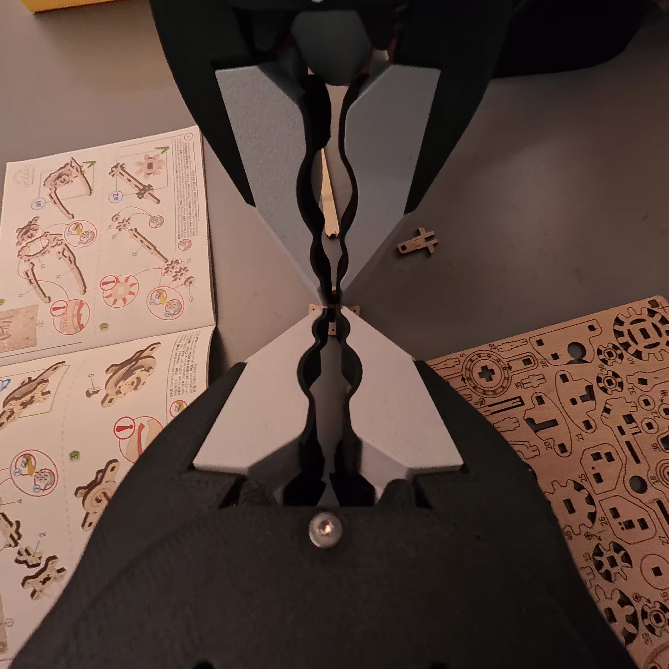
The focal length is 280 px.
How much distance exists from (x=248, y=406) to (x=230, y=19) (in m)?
0.102

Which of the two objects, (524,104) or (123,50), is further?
(123,50)

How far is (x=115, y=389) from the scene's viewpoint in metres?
0.142

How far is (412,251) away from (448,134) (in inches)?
3.37

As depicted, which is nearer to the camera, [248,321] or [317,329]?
[317,329]

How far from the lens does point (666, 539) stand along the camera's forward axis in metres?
0.125

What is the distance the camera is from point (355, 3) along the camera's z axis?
0.216ft

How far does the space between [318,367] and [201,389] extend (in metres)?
0.068

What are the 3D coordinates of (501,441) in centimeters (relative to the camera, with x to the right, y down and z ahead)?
(4.1, 2.6, 6.9)

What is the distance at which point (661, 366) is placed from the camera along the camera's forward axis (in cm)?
14.4

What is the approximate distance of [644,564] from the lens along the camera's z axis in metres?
0.123

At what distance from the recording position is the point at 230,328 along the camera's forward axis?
0.539 feet

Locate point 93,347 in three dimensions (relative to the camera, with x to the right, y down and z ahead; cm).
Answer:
(-14.2, 0.8, 16.5)

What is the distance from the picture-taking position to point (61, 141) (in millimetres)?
206

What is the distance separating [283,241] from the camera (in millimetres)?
120

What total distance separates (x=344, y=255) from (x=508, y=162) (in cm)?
14.5

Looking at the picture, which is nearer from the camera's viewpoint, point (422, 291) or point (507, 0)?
point (507, 0)
